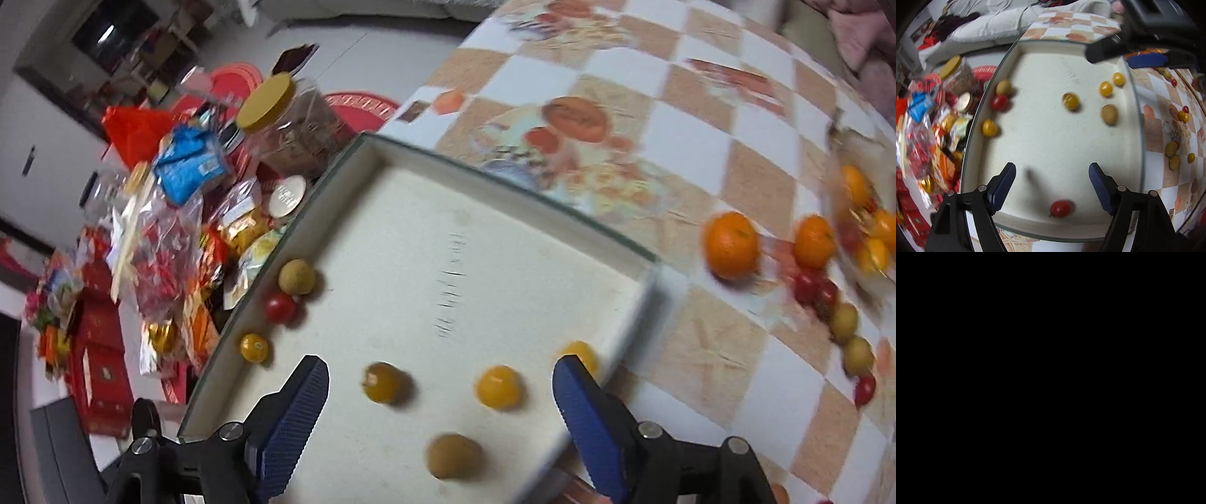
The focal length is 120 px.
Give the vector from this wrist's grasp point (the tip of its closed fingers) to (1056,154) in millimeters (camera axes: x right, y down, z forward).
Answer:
(5, -8, 13)

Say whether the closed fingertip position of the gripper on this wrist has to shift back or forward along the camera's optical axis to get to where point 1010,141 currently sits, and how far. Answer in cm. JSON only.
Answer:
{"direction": "forward", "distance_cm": 2.0}

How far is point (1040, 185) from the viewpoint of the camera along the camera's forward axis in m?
0.133

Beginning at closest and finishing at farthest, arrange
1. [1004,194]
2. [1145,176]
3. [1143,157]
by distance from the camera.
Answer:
[1004,194]
[1143,157]
[1145,176]

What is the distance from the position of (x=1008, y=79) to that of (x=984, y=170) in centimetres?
15.1

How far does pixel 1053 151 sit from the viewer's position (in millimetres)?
145

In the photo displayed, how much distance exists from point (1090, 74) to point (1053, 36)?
0.547 ft

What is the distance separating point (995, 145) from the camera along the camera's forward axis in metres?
0.149

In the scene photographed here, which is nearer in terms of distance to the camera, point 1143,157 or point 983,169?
point 1143,157

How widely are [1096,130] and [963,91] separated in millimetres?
462

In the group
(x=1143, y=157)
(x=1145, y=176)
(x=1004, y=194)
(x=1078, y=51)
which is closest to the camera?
(x=1004, y=194)

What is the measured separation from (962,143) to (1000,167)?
0.761 feet

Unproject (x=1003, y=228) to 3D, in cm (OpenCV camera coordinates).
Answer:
(-5.2, 10.3, 8.9)

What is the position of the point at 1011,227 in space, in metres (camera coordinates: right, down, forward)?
(-0.045, 0.103, 0.094)

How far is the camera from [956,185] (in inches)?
9.55

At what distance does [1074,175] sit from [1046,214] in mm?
61

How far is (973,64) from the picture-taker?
1017 mm

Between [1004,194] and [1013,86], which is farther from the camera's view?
[1013,86]

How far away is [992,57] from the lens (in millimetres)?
1011

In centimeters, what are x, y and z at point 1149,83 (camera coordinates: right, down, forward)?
(21.3, -10.7, 18.2)

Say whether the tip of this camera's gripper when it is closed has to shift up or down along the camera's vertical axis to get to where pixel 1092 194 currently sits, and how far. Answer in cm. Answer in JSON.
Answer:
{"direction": "down", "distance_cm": 4.2}

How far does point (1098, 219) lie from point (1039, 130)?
0.469 feet

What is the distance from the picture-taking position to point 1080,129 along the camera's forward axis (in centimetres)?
15.2

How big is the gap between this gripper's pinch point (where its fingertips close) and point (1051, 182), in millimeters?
25

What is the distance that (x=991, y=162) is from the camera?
14.3 centimetres

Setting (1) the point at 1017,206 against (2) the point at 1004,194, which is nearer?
(2) the point at 1004,194

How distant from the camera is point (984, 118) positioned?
0.468 feet
